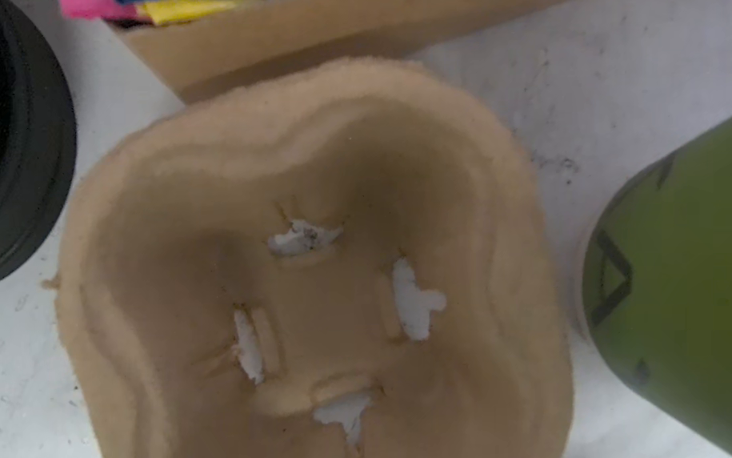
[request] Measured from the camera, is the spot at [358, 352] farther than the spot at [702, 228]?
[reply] Yes
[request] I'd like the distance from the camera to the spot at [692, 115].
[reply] Approximately 0.17 meters.
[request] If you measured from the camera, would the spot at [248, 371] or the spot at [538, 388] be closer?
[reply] The closer one is the spot at [538, 388].
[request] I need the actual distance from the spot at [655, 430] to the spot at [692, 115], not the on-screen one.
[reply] About 0.09 meters, straight-line.
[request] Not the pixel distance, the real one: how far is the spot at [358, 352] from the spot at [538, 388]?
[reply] About 0.06 meters.
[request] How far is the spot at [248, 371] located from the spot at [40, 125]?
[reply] They're about 0.08 meters apart.
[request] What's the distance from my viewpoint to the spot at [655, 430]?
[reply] Looks like 0.16 meters.
